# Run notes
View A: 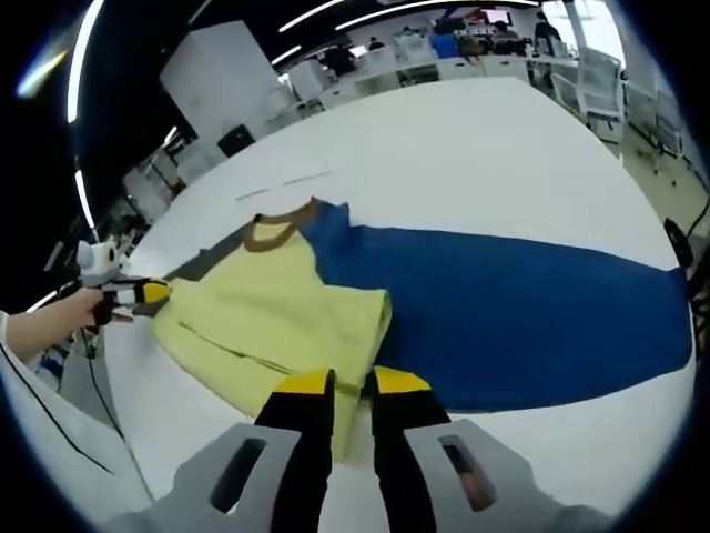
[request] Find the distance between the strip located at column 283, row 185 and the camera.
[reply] The distance from the camera to the strip located at column 283, row 185 comes out to 39.8 centimeters.
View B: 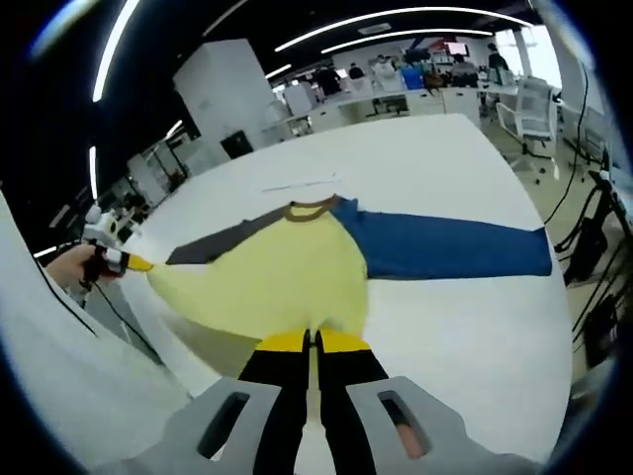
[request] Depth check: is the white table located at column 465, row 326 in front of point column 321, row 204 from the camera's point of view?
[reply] yep
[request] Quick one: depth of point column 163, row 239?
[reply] The distance from the camera to point column 163, row 239 is 78.4 centimeters.
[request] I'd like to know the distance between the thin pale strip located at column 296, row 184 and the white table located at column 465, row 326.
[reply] The distance of the thin pale strip located at column 296, row 184 from the white table located at column 465, row 326 is about 55.2 centimeters.
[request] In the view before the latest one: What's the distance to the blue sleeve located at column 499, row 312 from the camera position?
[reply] The distance between the lens and the blue sleeve located at column 499, row 312 is 12.3 centimeters.
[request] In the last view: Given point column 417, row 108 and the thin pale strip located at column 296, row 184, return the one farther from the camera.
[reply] Depth comparison of point column 417, row 108 and the thin pale strip located at column 296, row 184: the farther is point column 417, row 108.
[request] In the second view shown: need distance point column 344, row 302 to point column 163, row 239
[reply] The direct distance between point column 344, row 302 and point column 163, row 239 works out to 89.8 centimeters.
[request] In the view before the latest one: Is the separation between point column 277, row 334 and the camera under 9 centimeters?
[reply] nope
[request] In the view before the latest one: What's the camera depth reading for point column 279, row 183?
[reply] Looking through the camera, point column 279, row 183 is about 41.5 centimeters away.
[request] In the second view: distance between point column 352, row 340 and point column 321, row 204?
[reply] The estimated distance from point column 321, row 204 to point column 352, row 340 is 39.2 centimeters.
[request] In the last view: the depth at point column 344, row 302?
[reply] In camera coordinates, point column 344, row 302 has a depth of 26.0 centimeters.
